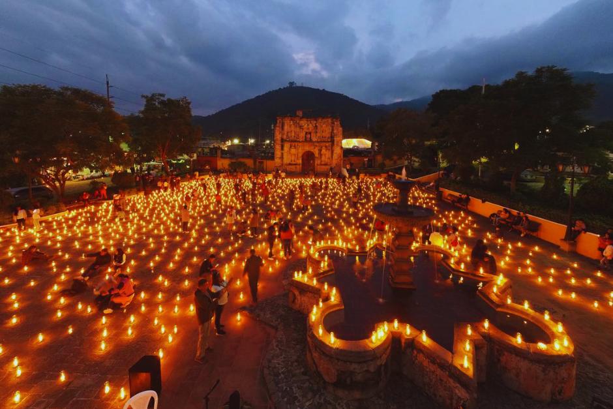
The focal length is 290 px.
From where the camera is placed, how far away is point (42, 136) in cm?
1789

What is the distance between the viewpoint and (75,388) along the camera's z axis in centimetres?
517

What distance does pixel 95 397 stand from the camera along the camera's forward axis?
16.4 feet

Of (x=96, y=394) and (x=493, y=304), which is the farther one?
(x=493, y=304)

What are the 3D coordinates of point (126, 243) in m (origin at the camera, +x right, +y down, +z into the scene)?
(-8.37, 1.82, 13.48)

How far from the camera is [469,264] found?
32.8 ft

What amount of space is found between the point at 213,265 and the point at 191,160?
181 ft

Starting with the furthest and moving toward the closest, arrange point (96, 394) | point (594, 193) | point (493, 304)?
point (594, 193) > point (493, 304) > point (96, 394)

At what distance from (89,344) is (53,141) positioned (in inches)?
707

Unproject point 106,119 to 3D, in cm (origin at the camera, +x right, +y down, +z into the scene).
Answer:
(-1539, -658, 2238)

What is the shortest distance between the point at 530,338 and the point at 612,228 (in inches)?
369

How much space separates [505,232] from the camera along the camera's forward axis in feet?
51.1

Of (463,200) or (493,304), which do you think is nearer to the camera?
(493,304)

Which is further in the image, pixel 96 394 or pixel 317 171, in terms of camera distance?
pixel 317 171

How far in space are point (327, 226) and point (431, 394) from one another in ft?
38.4

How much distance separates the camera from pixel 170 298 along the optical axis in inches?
331

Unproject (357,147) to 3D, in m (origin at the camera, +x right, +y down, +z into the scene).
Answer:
(11.64, -13.07, 66.94)

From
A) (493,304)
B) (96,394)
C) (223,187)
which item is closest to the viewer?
(96,394)

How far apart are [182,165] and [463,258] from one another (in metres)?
56.9

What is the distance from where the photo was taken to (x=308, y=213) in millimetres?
19547

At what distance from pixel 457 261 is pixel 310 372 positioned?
6855 millimetres

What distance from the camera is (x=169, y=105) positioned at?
127 ft

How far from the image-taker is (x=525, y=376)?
197 inches
